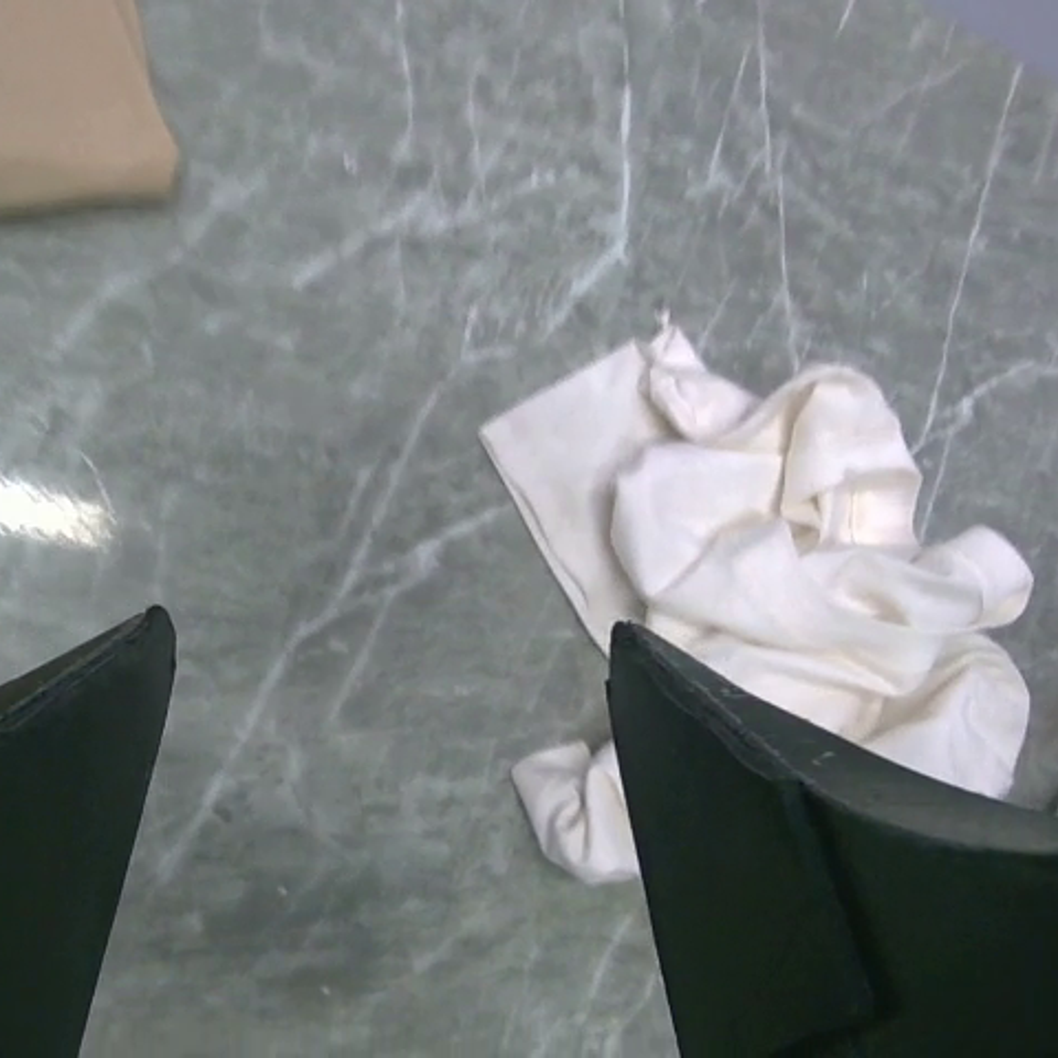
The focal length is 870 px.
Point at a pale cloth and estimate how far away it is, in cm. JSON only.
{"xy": [717, 516], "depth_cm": 38.9}
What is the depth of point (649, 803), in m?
0.124
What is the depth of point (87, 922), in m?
0.114
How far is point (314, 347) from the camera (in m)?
0.371
